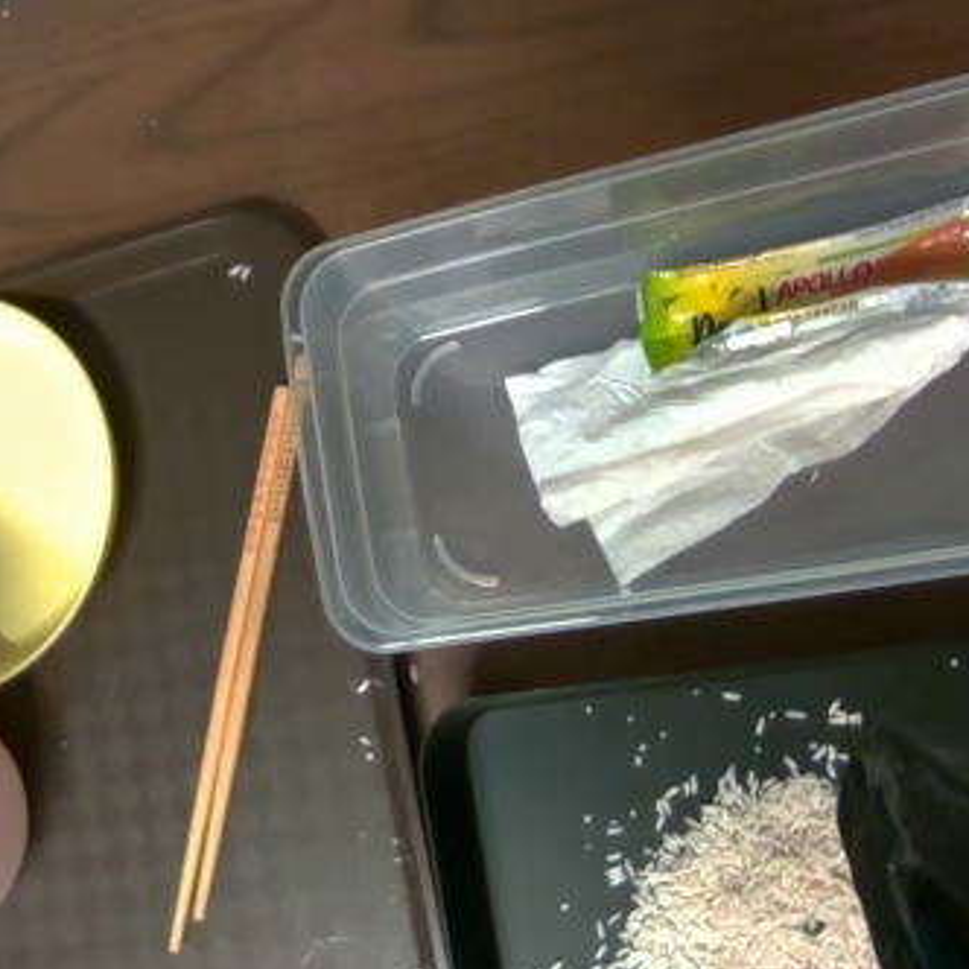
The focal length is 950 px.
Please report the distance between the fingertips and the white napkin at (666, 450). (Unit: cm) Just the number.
27.7

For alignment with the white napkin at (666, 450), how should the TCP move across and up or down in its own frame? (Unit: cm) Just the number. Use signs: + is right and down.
[11.0, 7.3]

